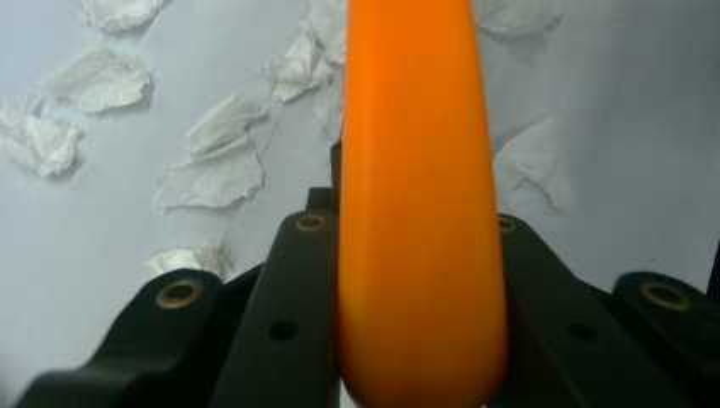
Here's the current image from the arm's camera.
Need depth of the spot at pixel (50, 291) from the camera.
About 19.0cm.

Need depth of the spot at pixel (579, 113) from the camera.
About 17.0cm.

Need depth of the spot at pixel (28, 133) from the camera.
About 21.1cm.

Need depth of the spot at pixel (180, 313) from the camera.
About 6.2cm.

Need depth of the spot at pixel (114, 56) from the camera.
About 21.3cm.

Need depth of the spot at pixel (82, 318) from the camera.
About 18.5cm.

